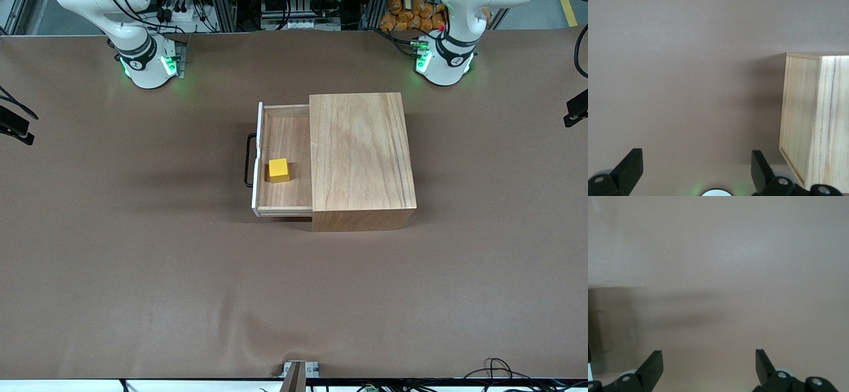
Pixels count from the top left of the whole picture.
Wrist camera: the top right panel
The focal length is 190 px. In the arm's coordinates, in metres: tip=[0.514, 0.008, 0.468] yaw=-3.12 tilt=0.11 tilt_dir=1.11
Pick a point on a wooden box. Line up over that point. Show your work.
Wooden box: pixel (819, 123)
Where the gripper would land: (713, 83)
Offset right in the image ≈ 0.252 m
Offset up in the image ≈ -0.066 m
Image right, in the arm's axes = (cos(yaw), sin(yaw)) = (cos(-3.12), sin(-3.12)) = (-1.000, -0.022)
Image up, in the arm's axes = (-sin(yaw), cos(yaw)) = (0.022, -1.000)
Move = offset right * image right + offset up * image up = 0.252 * (-1.000, -0.022) + (-0.066) * (0.022, -1.000) = (-0.253, 0.060) m
Goal = tip + move = (0.514, 0.008) + (-0.253, 0.060) = (0.261, 0.068) m
Length of the move = sqrt((-0.253)^2 + 0.060^2) = 0.260 m
Already lined up (within 0.02 m)? 0.260 >= 0.02, so no
